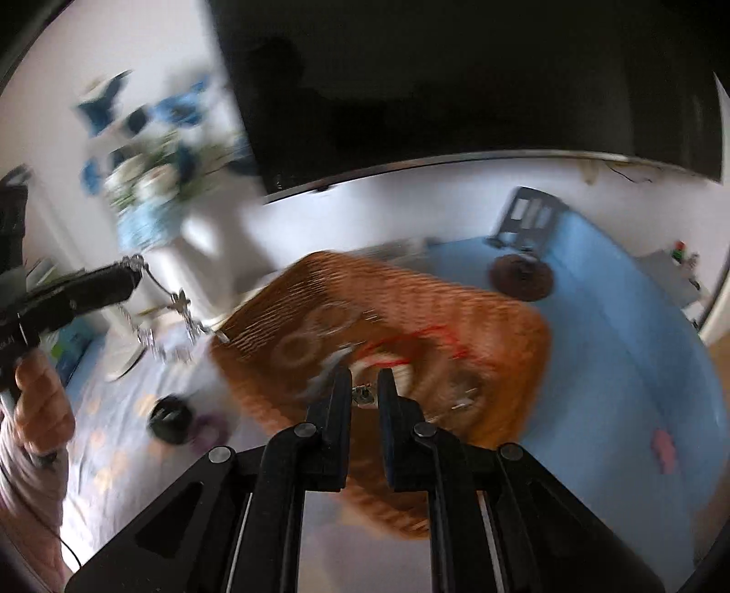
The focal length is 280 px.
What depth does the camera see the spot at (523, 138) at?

22.4cm.

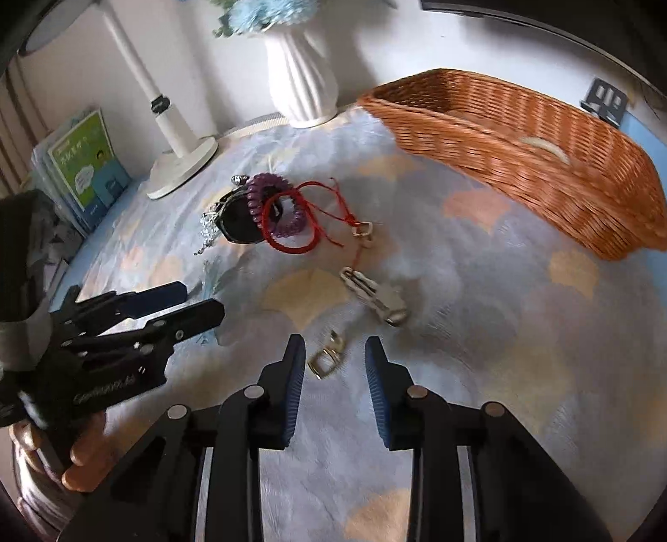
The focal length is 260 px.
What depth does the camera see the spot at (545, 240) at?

14.3cm.

